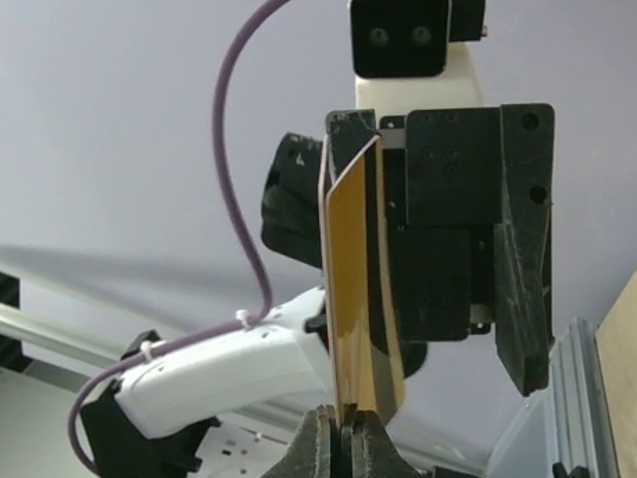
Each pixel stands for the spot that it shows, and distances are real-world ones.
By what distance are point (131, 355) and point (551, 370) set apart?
0.493m

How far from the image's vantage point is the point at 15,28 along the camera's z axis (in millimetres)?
708

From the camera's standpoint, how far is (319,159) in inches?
13.44

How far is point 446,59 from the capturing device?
0.882 ft

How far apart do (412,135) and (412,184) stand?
0.80 inches

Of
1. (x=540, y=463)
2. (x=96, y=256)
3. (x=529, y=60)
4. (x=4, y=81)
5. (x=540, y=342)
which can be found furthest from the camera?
(x=96, y=256)

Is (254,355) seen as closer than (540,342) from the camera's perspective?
No

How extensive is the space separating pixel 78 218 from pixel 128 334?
0.209m

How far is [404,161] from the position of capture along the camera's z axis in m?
0.257

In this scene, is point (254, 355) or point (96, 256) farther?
point (96, 256)

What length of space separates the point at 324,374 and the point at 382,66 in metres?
0.212

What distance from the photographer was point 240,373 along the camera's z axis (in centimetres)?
41.9

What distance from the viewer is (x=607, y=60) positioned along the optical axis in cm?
51.9

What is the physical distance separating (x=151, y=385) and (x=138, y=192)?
40.9cm

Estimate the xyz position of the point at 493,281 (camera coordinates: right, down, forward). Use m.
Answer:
(0.075, 0.018, 0.253)

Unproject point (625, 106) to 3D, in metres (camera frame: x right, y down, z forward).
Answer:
(0.277, -0.120, 0.535)

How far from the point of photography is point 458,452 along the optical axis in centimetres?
87.5

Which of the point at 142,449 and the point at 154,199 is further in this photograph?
the point at 154,199

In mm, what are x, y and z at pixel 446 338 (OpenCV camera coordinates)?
(57, 44, 262)

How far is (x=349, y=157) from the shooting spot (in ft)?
0.809

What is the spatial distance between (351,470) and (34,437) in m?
3.508

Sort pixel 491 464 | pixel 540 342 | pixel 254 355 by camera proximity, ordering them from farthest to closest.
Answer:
pixel 491 464 > pixel 254 355 > pixel 540 342

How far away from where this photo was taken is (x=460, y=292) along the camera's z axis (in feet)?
0.848
